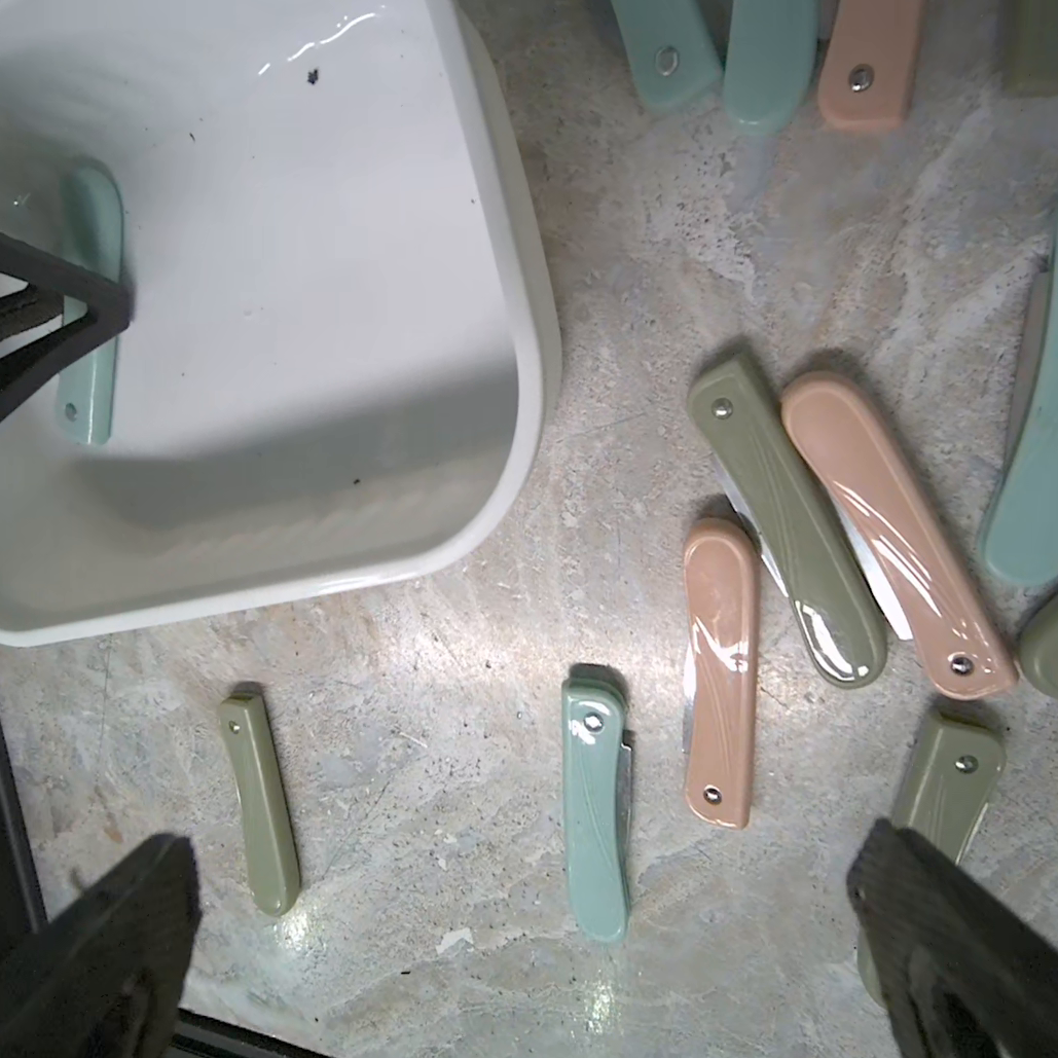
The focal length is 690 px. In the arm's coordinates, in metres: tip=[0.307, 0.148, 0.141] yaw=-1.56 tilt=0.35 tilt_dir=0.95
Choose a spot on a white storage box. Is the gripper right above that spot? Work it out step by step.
White storage box: pixel (316, 290)
Spot straight below the gripper: (640, 528)
Gap right in the image: about -0.111 m
Gap up in the image: about 0.069 m
Image right, in the arm's axes = (cos(yaw), sin(yaw)) = (cos(-1.56), sin(-1.56)) = (0.011, -1.000)
Image up, in the arm's axes = (-sin(yaw), cos(yaw)) = (1.000, 0.011)
Move = gap right * image right + gap up * image up = -0.111 * (0.011, -1.000) + 0.069 * (1.000, 0.011) = (0.068, 0.112) m
Target = tip + move = (0.307, 0.148) + (0.068, 0.112) = (0.375, 0.260) m
Length of the move = sqrt(0.068^2 + 0.112^2) = 0.131 m
Lined up (within 0.02 m)? 0.131 >= 0.02, so no
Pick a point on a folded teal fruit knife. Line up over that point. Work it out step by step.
Folded teal fruit knife: pixel (87, 216)
Spot straight below the gripper: (640, 528)
Gap right in the image: about -0.200 m
Gap up in the image: about 0.092 m
Image right, in the arm's axes = (cos(yaw), sin(yaw)) = (cos(-1.56), sin(-1.56)) = (0.011, -1.000)
Image up, in the arm's axes = (-sin(yaw), cos(yaw)) = (1.000, 0.011)
Move = gap right * image right + gap up * image up = -0.200 * (0.011, -1.000) + 0.092 * (1.000, 0.011) = (0.090, 0.201) m
Target = tip + move = (0.307, 0.148) + (0.090, 0.201) = (0.397, 0.349) m
Length of the move = sqrt(0.090^2 + 0.201^2) = 0.220 m
Lined up before the move (within 0.02 m)? 0.220 >= 0.02, so no
